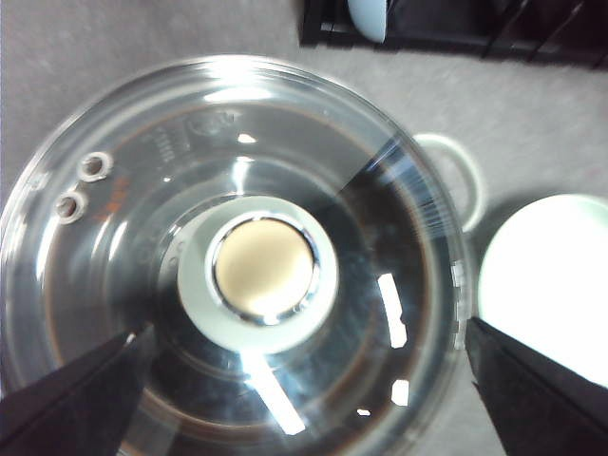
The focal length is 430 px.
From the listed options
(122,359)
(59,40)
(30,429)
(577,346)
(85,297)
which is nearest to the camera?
(30,429)

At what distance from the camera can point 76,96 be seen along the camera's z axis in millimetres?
360

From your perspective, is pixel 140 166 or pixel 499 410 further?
pixel 140 166

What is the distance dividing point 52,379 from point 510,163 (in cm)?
43.3

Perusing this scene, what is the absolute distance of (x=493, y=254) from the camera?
1.295 ft

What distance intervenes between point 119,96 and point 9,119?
19.6 centimetres

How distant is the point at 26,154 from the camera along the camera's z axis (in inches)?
13.61

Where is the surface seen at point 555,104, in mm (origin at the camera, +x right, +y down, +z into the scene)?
(248, -128, 451)

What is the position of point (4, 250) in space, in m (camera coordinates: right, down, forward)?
(-0.148, 0.011, 0.205)

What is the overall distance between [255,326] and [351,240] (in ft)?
0.507

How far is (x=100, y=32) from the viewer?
0.374 m

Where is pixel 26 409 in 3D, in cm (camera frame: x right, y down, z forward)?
(-4.7, 3.0, 7.0)

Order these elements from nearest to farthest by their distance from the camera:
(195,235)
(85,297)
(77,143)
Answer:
(195,235) < (77,143) < (85,297)

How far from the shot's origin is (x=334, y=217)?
33.2 cm

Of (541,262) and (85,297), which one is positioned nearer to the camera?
(85,297)

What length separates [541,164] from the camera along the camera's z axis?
434mm

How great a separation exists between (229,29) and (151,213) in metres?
0.209

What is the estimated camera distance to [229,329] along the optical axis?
18.9cm

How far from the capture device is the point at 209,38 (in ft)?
1.283

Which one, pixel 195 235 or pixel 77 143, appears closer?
pixel 195 235

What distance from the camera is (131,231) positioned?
0.897 ft

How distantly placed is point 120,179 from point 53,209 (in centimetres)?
3.7

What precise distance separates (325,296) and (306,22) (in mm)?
293
